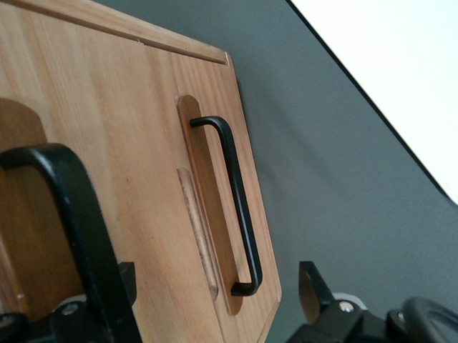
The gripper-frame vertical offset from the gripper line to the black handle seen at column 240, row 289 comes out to 7.2 cm down.
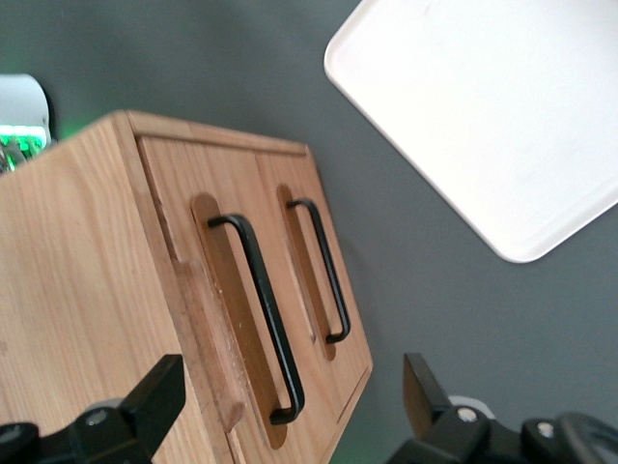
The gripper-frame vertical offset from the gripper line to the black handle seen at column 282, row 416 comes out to 10.7 cm down.
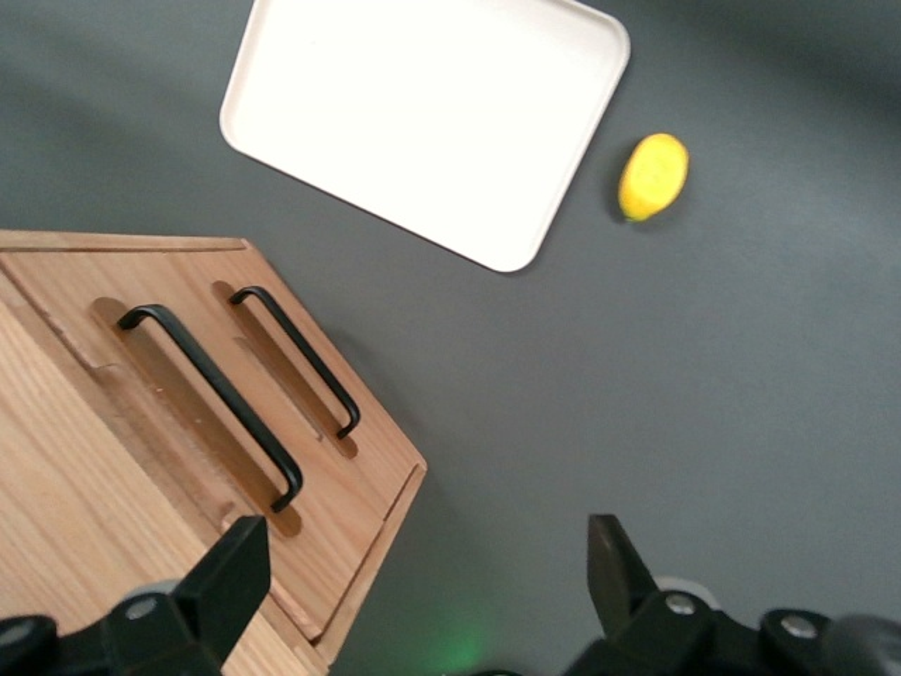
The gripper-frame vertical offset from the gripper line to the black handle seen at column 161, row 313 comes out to 4.4 cm up.
